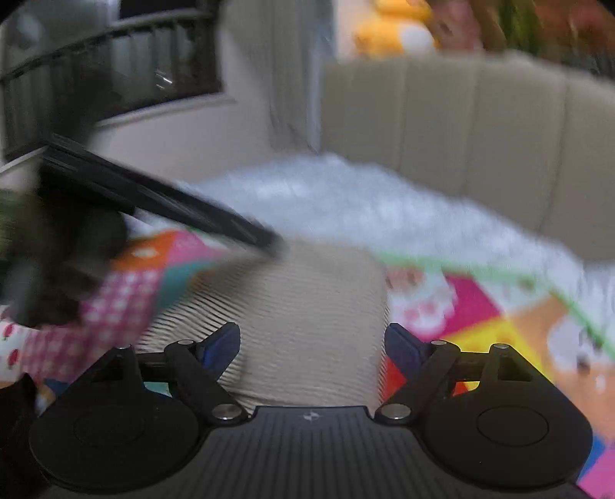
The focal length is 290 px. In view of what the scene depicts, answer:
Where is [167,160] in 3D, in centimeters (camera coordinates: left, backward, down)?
(75.5, -131.8, -52.8)

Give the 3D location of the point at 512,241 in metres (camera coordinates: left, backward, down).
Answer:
(-0.334, -0.392, -0.033)

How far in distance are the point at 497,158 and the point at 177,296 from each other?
0.572m

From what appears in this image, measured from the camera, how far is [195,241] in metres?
0.402

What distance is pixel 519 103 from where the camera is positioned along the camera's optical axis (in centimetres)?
35.5

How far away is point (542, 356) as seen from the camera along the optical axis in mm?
203

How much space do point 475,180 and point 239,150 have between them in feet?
4.355

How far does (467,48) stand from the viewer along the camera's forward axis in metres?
0.694

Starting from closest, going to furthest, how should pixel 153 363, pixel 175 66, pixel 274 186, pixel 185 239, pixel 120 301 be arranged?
pixel 153 363 → pixel 120 301 → pixel 185 239 → pixel 274 186 → pixel 175 66

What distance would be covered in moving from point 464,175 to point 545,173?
0.178 m

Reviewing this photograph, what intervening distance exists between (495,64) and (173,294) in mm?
657

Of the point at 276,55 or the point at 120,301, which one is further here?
the point at 276,55

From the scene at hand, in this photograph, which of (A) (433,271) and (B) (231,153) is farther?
(B) (231,153)

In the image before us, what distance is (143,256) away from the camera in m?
0.376

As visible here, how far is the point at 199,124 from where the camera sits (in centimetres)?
132.9

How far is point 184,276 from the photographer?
13.23 inches

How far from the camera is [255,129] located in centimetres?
149.2
